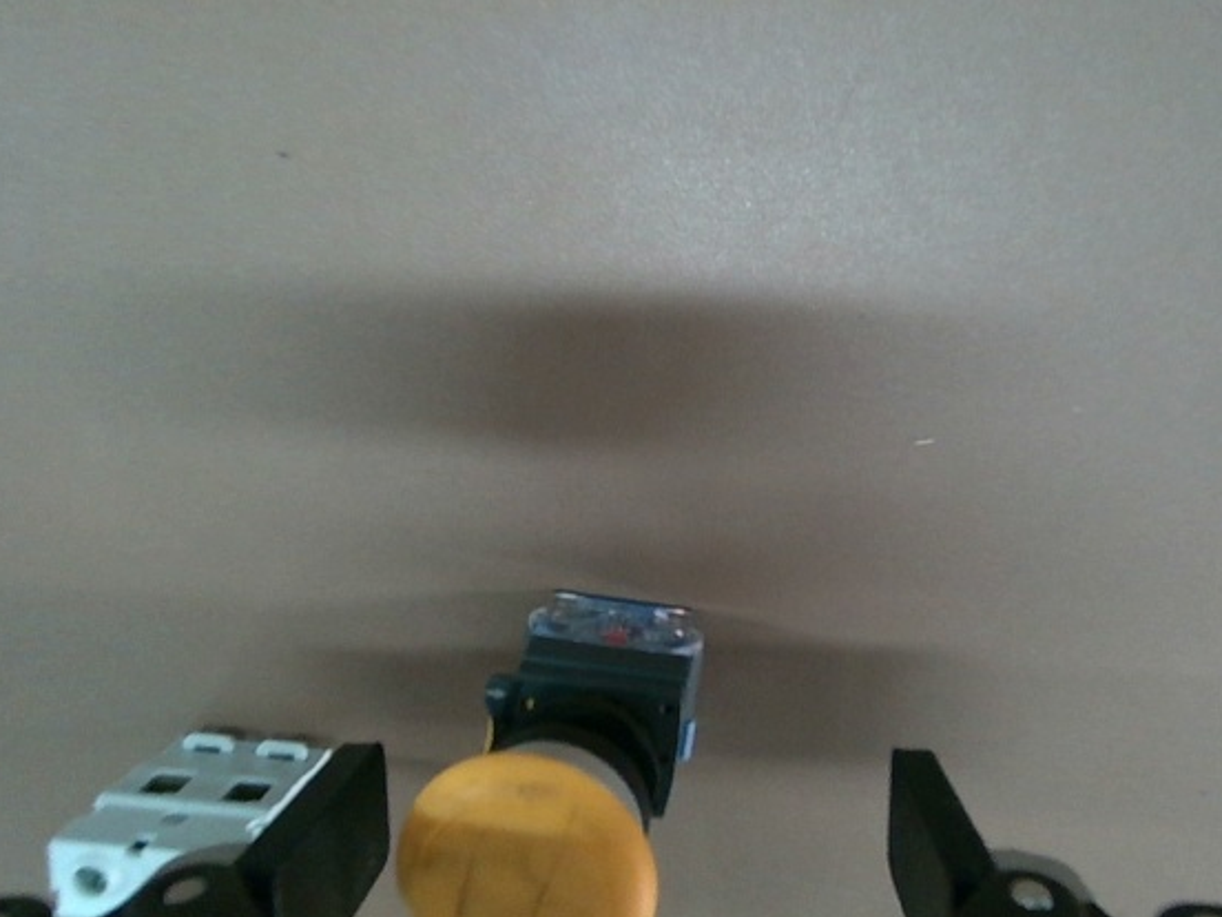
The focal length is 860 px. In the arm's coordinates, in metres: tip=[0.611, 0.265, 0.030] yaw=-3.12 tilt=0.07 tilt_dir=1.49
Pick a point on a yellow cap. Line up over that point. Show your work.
Yellow cap: pixel (530, 871)
Going straight down, the gripper lands at: (646, 771)
Error right in the picture ~ -0.014 m
Error up in the picture ~ 0.009 m (as if seen from straight overhead; perspective puts the point's pixel below the landing spot)
Picture right, in the arm's axes = (cos(yaw), sin(yaw)) = (cos(-3.12), sin(-3.12)) = (-1.000, -0.022)
Picture up, in the arm's axes = (-sin(yaw), cos(yaw)) = (0.022, -1.000)
Move = error right * picture right + error up * picture up = -0.014 * (-1.000, -0.022) + 0.009 * (0.022, -1.000) = (0.014, -0.009) m
Target = tip + move = (0.611, 0.265) + (0.014, -0.009) = (0.625, 0.256) m
Length of the move = sqrt(0.014**2 + (-0.009)**2) = 0.017 m
Already lined up (within 0.02 m)? 0.017 < 0.02, so yes
